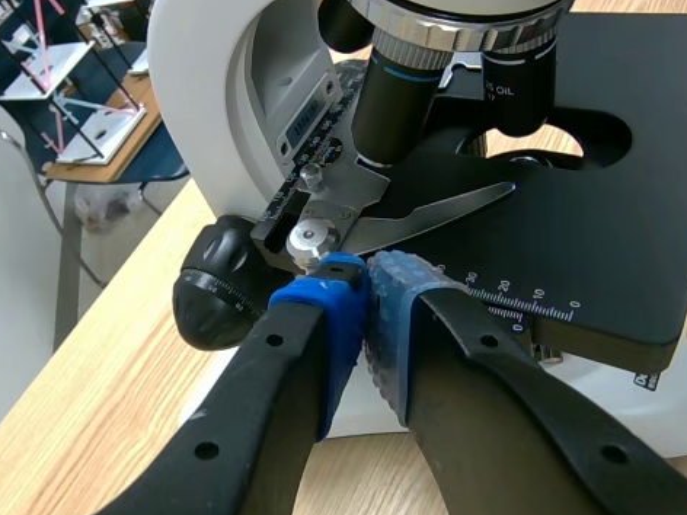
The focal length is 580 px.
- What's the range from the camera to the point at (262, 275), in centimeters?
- About 26.2 cm.
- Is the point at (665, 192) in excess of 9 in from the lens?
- No
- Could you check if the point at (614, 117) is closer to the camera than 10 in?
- Yes
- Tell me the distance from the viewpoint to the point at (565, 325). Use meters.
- 0.156 m.
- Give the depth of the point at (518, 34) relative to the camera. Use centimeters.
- Estimated at 14.6 cm.
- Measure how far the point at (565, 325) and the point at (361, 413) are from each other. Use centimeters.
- Roughly 17.2 cm.
